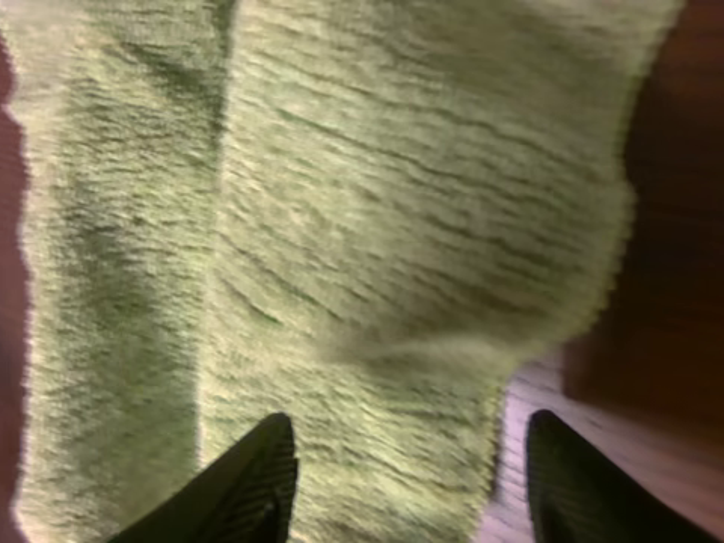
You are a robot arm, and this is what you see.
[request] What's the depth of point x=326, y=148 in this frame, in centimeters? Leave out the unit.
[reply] 8.3
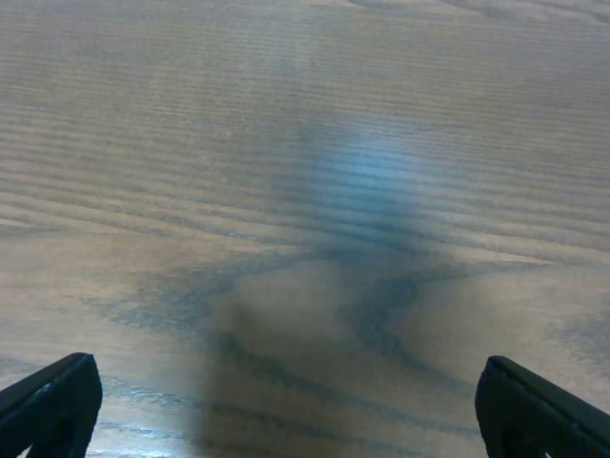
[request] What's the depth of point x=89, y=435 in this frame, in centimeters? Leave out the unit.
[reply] 9.0
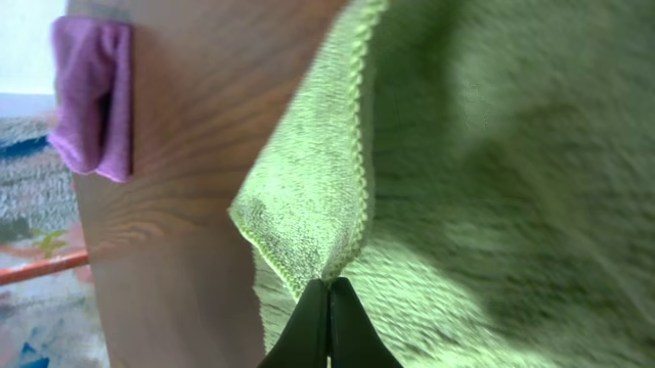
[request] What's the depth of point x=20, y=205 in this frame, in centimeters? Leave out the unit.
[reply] 77.1
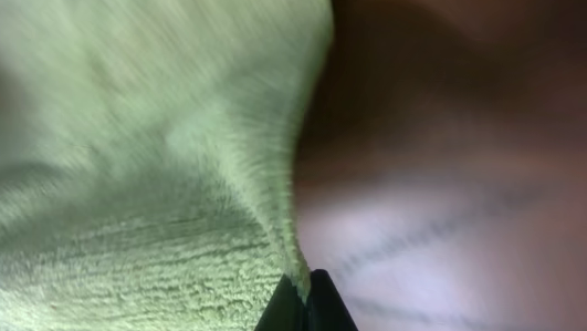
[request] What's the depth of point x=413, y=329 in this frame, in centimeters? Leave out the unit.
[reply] 16.5
